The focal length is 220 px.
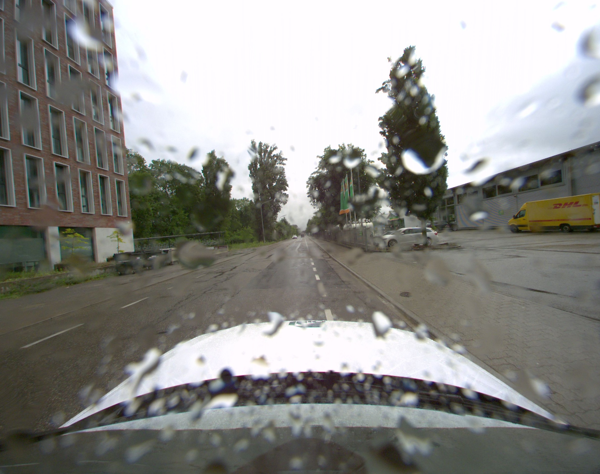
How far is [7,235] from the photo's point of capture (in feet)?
52.1

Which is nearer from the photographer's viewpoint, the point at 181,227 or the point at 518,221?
the point at 518,221

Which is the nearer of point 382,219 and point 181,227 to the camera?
point 181,227

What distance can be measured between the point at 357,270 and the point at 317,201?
19529 millimetres

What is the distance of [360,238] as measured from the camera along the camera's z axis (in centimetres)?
1764

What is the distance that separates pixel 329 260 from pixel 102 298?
1045 centimetres

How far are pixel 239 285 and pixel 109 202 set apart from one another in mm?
16603

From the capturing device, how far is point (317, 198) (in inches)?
1110

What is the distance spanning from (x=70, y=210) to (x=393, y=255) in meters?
20.1

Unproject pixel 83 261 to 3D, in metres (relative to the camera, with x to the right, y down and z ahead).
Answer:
(-12.40, 1.42, 12.64)

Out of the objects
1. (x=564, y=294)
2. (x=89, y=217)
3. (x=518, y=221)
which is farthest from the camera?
(x=518, y=221)

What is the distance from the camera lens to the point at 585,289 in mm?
4311

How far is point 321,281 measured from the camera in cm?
725

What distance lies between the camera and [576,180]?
66.3 feet

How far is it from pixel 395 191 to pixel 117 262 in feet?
58.5

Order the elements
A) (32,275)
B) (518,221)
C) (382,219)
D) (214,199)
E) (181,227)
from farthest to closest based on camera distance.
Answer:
(382,219) → (214,199) → (181,227) → (518,221) → (32,275)

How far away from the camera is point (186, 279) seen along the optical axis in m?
9.72

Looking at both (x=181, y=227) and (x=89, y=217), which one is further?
(x=181, y=227)

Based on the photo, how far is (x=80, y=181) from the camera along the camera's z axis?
587 inches

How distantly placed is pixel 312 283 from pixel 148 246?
155 feet

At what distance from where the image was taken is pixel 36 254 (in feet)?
41.0

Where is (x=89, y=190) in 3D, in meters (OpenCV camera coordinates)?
(-14.98, -3.09, 15.66)

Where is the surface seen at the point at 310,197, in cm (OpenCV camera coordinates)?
(86, -515, 3044)
